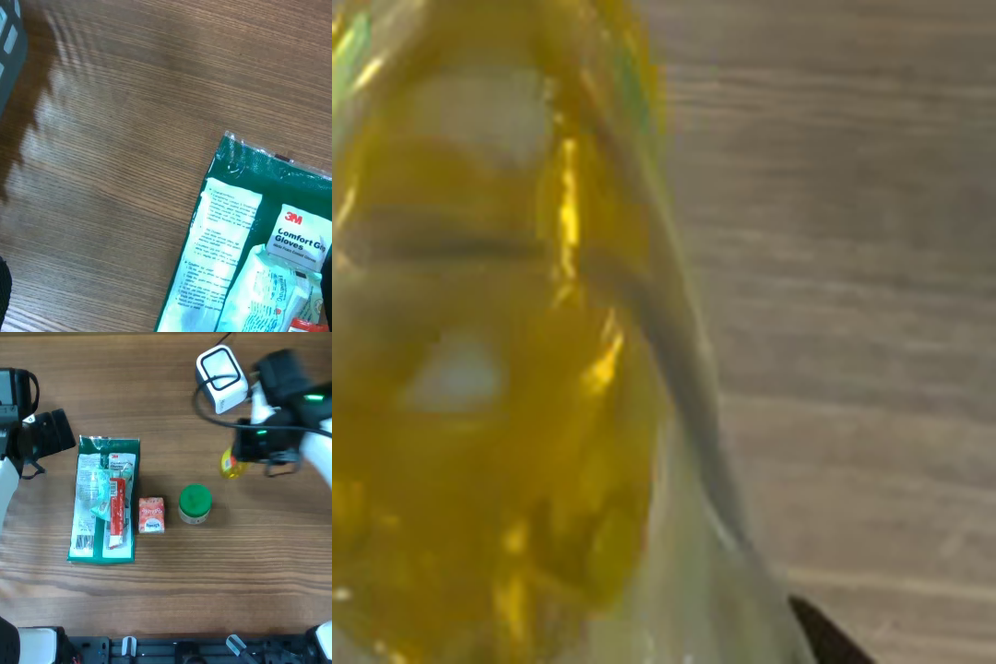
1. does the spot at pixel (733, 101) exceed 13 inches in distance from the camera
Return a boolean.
False
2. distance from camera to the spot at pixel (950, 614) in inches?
About 11.7 inches
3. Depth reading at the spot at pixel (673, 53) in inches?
About 10.3 inches
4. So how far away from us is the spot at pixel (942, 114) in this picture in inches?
About 10.3 inches
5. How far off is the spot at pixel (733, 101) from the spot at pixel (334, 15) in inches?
About 3.1 inches
